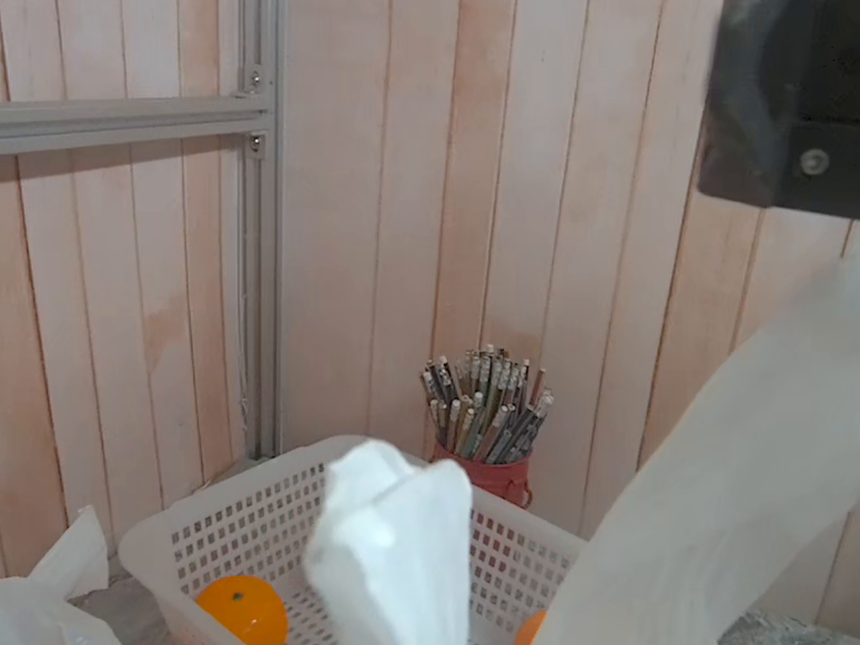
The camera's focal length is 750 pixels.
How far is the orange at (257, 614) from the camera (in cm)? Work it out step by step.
True size: about 6.6 cm
Edge pixels: (217, 580), (286, 638)
Size in pixels = sqrt((286 - 217)^2 + (638 - 580)^2) = 90 px
Distance from the camera = focal length * true size / size in pixels = 750 * 6.6 / 90 = 55.0 cm
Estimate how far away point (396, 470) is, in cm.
9.0
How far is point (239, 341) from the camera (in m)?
0.846
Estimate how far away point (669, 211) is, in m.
0.692
